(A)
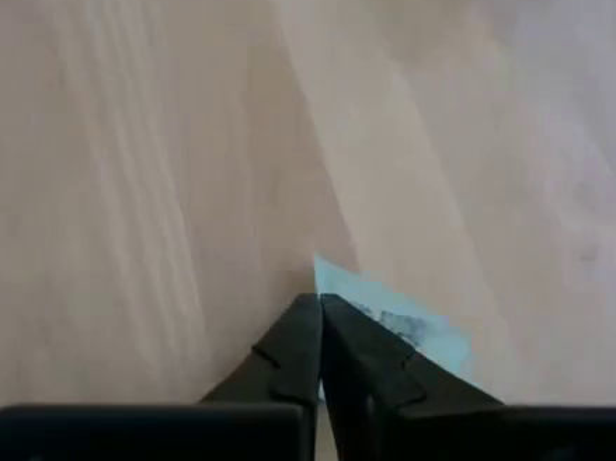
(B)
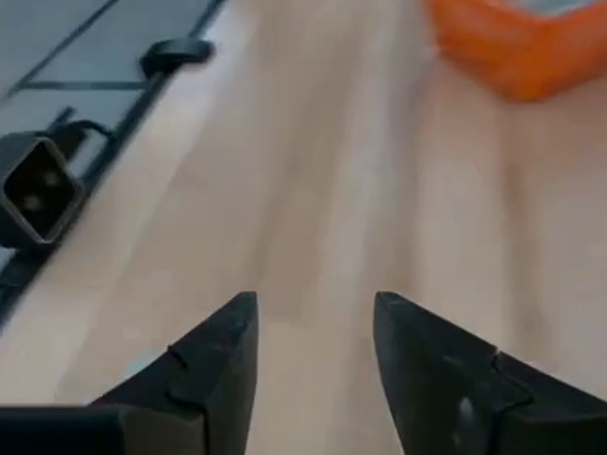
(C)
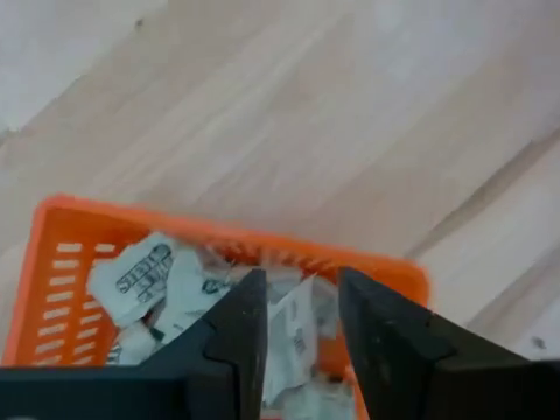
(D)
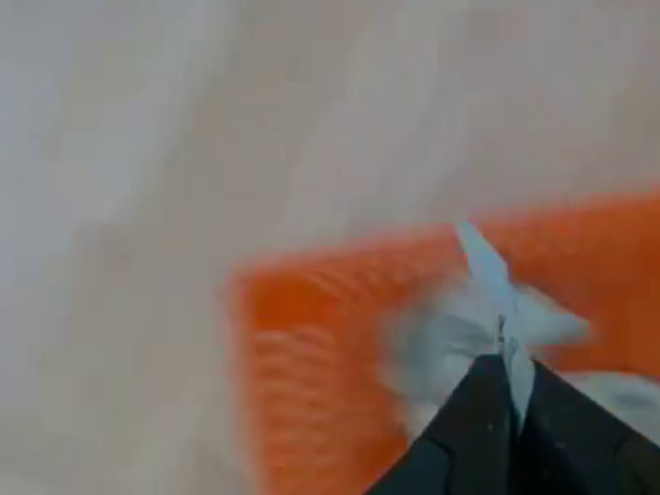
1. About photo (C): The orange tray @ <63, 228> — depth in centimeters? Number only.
14.9
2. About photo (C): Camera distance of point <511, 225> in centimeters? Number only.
19.7
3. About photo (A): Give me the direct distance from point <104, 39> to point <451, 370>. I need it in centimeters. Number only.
14.9
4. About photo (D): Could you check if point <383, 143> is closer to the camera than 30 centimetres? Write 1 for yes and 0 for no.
1
